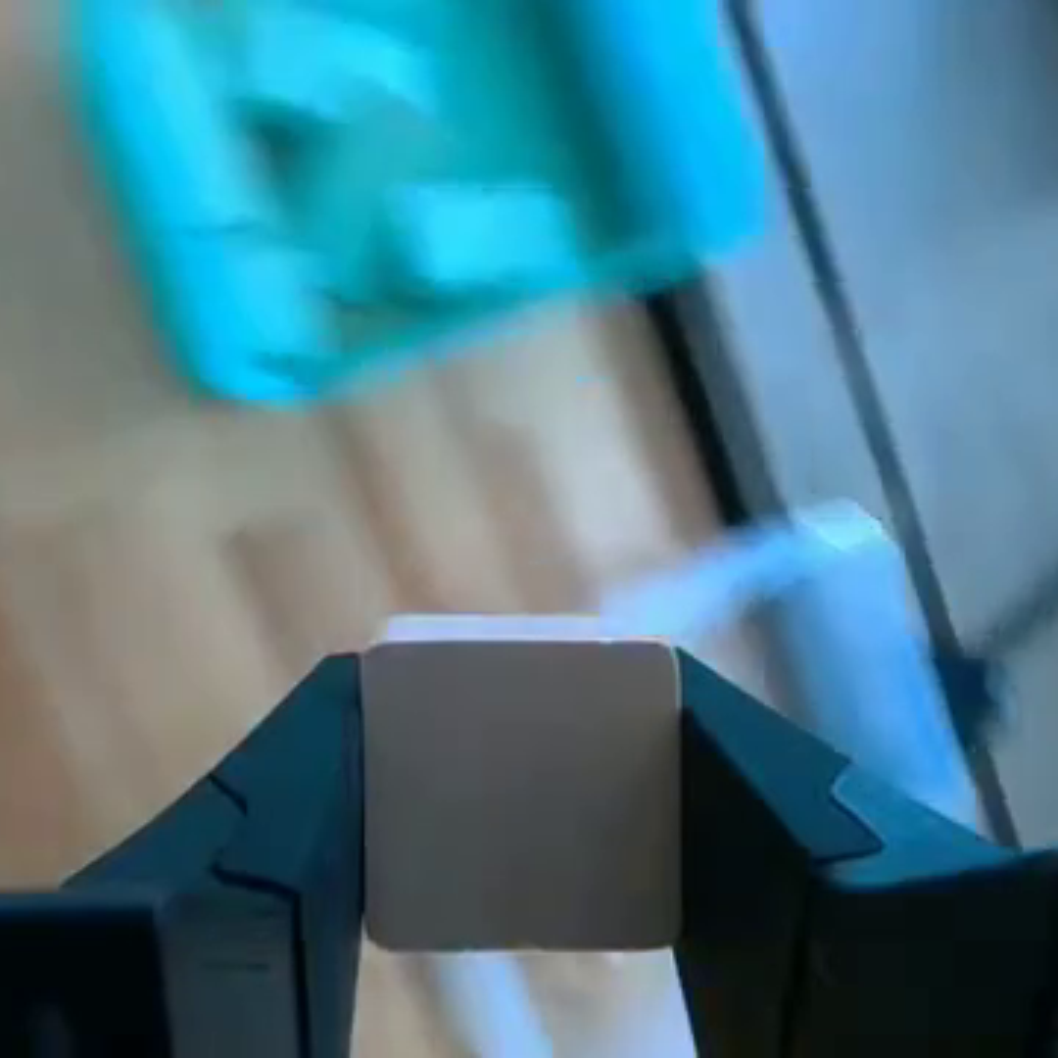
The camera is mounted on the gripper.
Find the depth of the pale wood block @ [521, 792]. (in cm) It's roughly 8.7 centimetres from the lens.
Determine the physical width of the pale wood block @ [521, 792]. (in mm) 28 millimetres, roughly.
